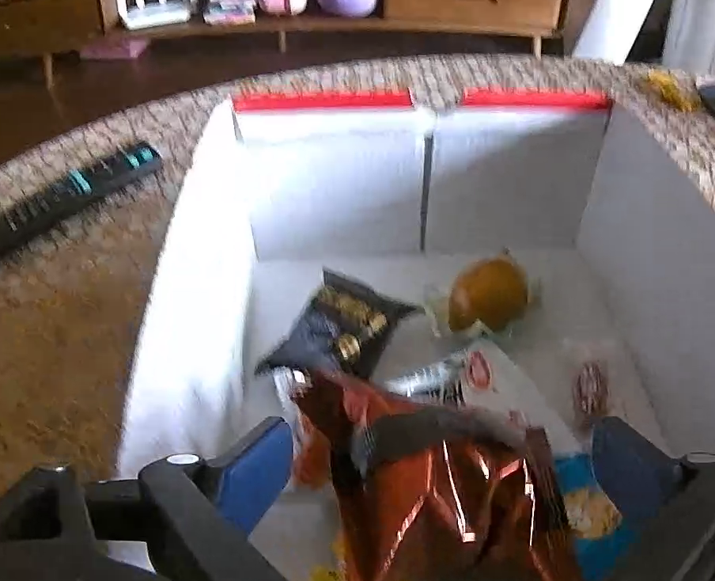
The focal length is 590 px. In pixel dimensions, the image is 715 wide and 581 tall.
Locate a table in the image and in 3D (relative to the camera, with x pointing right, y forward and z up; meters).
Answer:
(16, 360), at (-0.193, 0.292, -0.039)

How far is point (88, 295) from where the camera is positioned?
0.326 m

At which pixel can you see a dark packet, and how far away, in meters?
[344, 324], 0.268 meters

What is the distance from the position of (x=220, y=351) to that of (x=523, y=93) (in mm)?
191

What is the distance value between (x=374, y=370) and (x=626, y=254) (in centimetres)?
14.2

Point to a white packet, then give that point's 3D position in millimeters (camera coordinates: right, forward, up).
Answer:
(490, 376), at (55, 240, -36)

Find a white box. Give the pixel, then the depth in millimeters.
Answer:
(648,233), 260 millimeters

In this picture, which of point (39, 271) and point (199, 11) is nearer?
point (39, 271)

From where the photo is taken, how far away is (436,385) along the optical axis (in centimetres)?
22.8

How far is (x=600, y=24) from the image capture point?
1.440 m

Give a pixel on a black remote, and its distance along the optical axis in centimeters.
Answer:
(63, 202), 36.7 centimeters

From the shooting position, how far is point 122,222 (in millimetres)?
374

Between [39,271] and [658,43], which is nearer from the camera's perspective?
[39,271]

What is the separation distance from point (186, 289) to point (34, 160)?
13.21 inches

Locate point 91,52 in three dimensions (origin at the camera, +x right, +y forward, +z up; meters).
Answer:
(-0.884, 1.672, 0.750)

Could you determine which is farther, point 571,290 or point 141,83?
point 141,83

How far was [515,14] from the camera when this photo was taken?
144.8 cm

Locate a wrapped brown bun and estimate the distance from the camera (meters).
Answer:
(490, 293), 0.285 meters

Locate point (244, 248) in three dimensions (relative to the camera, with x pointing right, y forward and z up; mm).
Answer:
(-61, 312, 22)

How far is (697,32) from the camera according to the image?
54.79 inches

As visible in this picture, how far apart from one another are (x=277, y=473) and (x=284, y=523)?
0.119 meters

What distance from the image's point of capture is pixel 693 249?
0.224 m

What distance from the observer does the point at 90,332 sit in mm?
307
